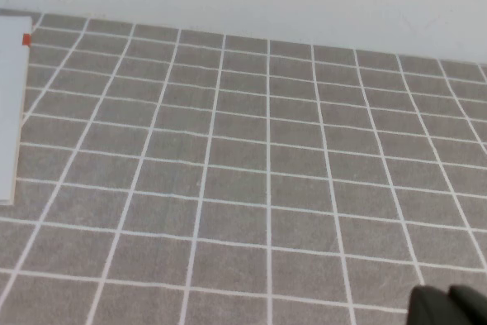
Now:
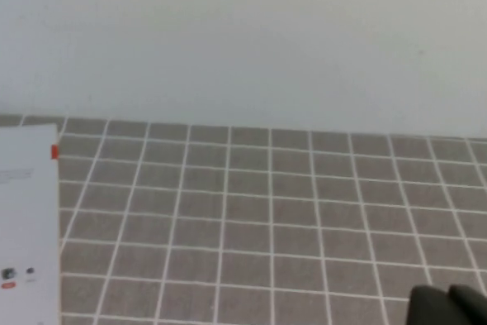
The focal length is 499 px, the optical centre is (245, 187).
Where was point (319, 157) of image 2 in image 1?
[322, 67]
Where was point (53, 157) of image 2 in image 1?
[24, 44]
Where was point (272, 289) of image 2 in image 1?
[268, 173]
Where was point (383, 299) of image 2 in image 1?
[394, 189]
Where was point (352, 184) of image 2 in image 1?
[358, 91]
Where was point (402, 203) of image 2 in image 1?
[412, 109]
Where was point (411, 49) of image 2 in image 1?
out of view
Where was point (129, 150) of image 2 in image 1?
[110, 45]
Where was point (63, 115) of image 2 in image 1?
[40, 11]
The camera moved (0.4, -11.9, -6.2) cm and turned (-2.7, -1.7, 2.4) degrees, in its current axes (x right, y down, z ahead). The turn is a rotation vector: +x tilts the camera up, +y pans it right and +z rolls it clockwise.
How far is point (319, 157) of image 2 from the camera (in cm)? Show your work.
Match in image 1: (322, 67)
Lens distortion: small
Without the rotation = (322, 67) rotated by (2.7, 1.7, -2.4) degrees = (333, 38)
Disparity in y = 38 - 157 = -119 px
Pixels from centre = 38 - 187 = -149 px
Depth = (focal length * move down - pixels from centre * move ahead) / disparity = (499 * (-11.9) - (-149) * (-6.2)) / (-119) = (-5938.1 - 923.8) / (-119) = -6861.9 / (-119) = 57.7 cm
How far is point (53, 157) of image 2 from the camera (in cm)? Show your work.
Match in image 1: (24, 44)
Lens distortion: small
Without the rotation = (24, 44) rotated by (2.7, 1.7, -2.4) degrees = (32, 29)
Disparity in y = 29 - 157 = -128 px
Pixels from centre = 29 - 187 = -158 px
Depth = (focal length * move down - pixels from centre * move ahead) / disparity = (499 * (-11.9) - (-158) * (-6.2)) / (-128) = (-5938.1 - 979.6) / (-128) = -6917.7 / (-128) = 54.0 cm
